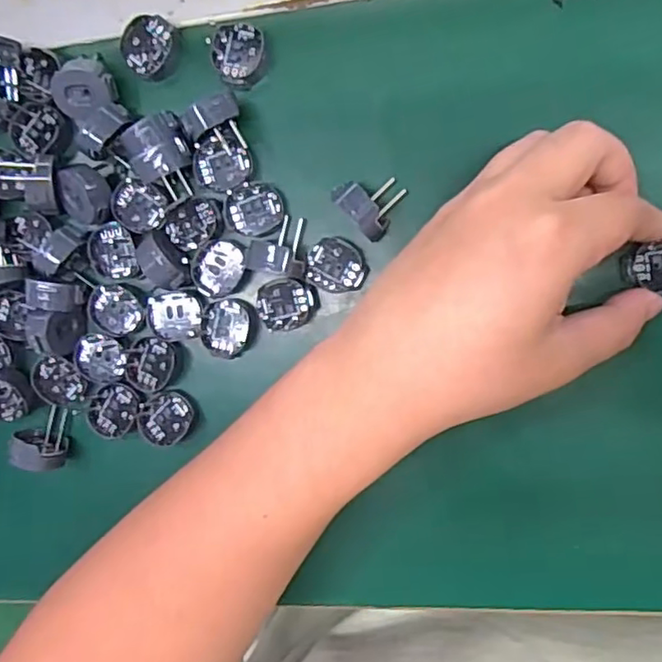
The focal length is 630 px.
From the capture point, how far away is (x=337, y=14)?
11.58 inches

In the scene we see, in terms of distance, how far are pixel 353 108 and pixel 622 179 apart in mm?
124

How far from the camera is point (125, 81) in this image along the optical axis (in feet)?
1.038

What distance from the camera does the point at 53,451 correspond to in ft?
1.070

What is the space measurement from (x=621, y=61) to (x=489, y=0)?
65mm

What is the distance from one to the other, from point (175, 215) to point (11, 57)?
0.360ft

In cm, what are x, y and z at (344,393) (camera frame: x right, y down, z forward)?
(0.5, 2.4, 24.1)

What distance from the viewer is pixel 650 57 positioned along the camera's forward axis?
27.9 centimetres

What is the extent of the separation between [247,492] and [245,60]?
199 mm

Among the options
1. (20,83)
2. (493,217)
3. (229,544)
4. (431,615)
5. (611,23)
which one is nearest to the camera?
(493,217)

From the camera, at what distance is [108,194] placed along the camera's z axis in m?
0.307

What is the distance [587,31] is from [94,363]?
0.284 meters

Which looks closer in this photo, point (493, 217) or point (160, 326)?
point (493, 217)

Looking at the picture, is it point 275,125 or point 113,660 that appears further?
point 275,125

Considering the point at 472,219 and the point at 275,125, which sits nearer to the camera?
the point at 472,219

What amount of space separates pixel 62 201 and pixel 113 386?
9.8 centimetres

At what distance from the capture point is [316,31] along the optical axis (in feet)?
0.971

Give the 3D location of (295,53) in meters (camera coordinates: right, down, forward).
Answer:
(-0.017, -0.133, 0.298)

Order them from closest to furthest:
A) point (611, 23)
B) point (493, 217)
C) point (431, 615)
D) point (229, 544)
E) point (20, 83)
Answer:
point (493, 217), point (229, 544), point (611, 23), point (20, 83), point (431, 615)

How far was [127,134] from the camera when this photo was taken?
0.964 feet

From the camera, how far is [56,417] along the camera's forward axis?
1.097 feet

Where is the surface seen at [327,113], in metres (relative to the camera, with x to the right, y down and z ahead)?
(-0.002, -0.106, 0.302)

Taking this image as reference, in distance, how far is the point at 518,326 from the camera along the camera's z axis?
0.231 metres
